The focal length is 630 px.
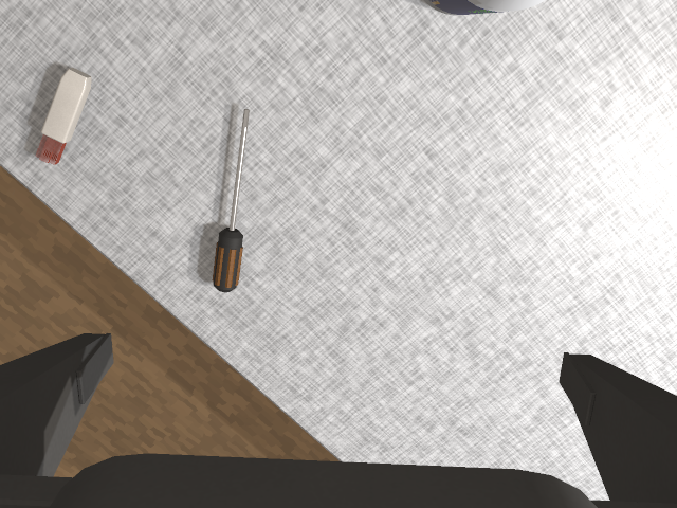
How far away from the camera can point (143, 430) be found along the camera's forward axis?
4.347ft

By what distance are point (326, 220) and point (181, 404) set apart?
1.019m

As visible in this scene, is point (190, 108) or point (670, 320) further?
point (670, 320)

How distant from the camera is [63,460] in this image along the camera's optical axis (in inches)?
52.85

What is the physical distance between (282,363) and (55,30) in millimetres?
245

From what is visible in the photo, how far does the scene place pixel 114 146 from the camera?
14.83 inches

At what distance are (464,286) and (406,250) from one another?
47mm

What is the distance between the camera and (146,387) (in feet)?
4.237

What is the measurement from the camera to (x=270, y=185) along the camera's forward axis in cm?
38.8

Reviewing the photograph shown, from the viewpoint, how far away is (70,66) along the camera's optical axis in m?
0.360

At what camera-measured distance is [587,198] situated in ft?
1.310

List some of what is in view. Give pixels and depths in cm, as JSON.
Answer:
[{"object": "screwdriver", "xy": [231, 235], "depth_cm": 38.4}, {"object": "plug", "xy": [63, 114], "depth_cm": 35.8}]

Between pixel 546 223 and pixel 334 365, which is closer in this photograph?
pixel 546 223

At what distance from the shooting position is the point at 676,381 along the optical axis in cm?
44.7

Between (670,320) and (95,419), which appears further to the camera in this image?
(95,419)

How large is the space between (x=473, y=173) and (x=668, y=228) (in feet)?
0.440

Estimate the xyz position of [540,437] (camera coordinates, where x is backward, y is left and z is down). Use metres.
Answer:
(-0.459, -0.146, 0.133)

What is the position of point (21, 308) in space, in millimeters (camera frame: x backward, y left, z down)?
(-1222, 610, 105)
